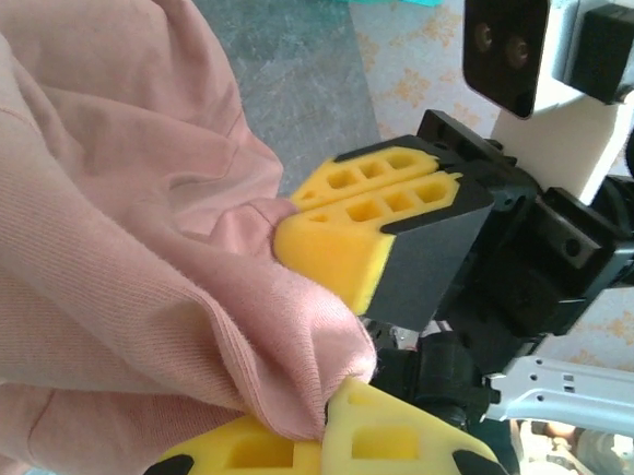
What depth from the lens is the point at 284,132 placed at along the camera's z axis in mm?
422

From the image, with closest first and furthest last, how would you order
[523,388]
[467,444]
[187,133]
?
[467,444]
[187,133]
[523,388]

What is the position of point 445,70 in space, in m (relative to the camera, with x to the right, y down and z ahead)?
(0.188, -0.245, 0.630)

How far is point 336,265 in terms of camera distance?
0.140m

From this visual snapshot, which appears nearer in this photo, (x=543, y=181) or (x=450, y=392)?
(x=543, y=181)

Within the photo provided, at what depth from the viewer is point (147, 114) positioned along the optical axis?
230 mm

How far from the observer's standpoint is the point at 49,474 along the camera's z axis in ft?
0.704

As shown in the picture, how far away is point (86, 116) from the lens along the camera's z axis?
0.213 meters

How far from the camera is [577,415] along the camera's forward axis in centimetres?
37.5

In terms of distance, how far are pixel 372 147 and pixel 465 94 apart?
1.744ft

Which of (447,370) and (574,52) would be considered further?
(447,370)

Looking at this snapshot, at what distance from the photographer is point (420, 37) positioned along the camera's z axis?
0.628 m

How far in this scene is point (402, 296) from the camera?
148 mm

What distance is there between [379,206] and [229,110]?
17.8 centimetres

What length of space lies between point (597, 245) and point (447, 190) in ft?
0.162

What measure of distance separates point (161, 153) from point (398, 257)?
0.526ft

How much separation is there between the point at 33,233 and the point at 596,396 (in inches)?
17.44

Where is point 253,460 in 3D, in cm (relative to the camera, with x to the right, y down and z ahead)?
(-1.0, 3.7, 7.0)

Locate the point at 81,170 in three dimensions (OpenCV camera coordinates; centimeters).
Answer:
(-11.5, -3.3, 20.9)

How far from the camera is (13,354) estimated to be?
3.74 inches

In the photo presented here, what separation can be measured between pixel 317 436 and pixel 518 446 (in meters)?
0.885

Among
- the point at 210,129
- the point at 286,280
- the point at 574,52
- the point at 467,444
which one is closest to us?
the point at 467,444

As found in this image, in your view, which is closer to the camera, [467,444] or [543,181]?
[467,444]
